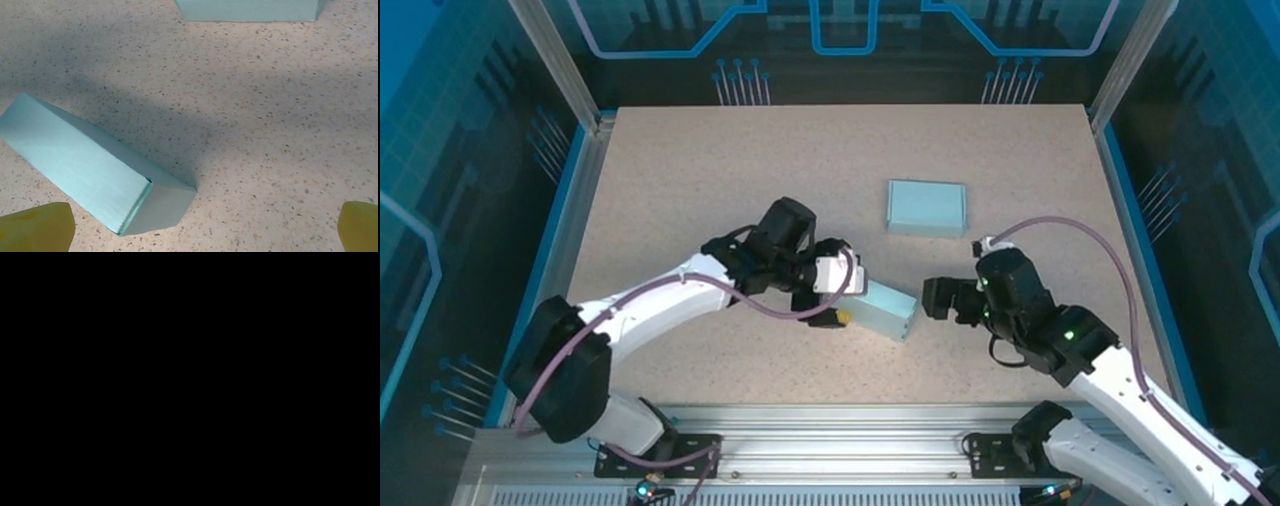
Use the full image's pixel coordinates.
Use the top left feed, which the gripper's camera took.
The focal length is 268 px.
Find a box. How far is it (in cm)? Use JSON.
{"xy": [85, 162], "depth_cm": 18.8}
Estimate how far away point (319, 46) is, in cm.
27.2
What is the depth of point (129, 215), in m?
0.170
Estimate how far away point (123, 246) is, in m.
0.267
